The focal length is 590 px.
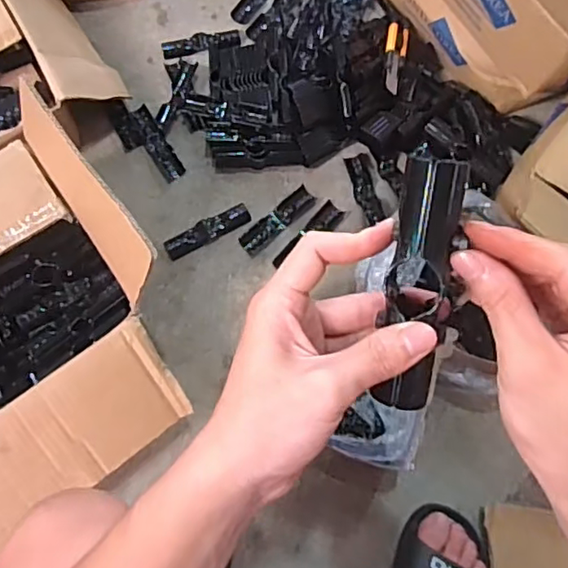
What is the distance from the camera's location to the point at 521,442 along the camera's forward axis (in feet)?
1.015

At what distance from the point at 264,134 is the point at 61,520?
23.77 inches

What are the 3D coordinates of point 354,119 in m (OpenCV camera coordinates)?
(0.097, -0.245, 0.836)

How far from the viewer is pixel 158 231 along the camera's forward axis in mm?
847

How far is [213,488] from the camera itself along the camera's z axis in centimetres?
30.1

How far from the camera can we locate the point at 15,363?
73.6 centimetres

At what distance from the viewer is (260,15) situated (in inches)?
36.87

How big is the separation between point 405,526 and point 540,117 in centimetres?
61.2

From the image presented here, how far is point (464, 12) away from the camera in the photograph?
805 mm

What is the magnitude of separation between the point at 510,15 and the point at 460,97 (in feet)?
0.551

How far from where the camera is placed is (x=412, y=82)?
87.4cm

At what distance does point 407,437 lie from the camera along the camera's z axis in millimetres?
743

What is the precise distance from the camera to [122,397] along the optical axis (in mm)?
696

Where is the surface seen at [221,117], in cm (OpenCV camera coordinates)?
(-9.9, -26.1, 86.4)

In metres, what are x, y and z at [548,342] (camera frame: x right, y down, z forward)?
(0.120, 0.022, 0.297)
